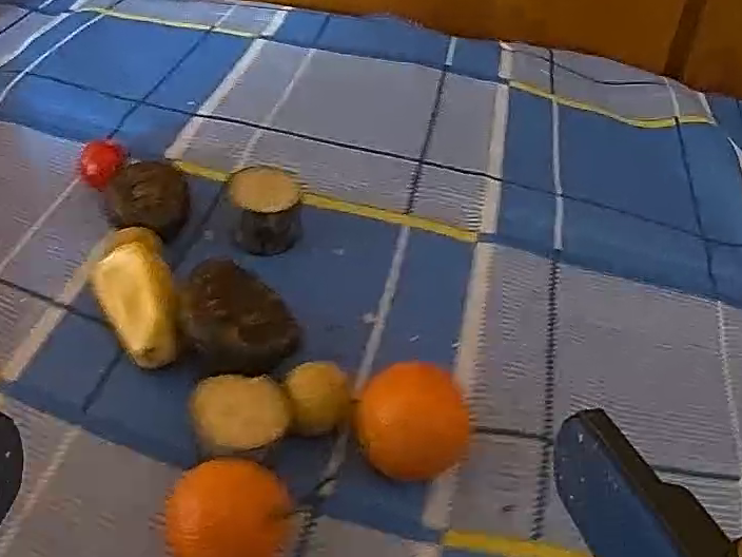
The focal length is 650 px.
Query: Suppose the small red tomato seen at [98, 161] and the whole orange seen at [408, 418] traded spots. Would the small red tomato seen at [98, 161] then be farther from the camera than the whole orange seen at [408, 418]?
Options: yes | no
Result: no
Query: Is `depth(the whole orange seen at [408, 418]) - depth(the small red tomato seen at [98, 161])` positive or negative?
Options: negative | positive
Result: negative
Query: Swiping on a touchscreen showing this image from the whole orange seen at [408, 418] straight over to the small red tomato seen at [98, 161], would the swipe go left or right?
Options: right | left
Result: left
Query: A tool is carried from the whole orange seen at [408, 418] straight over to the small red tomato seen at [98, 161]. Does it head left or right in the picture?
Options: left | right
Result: left
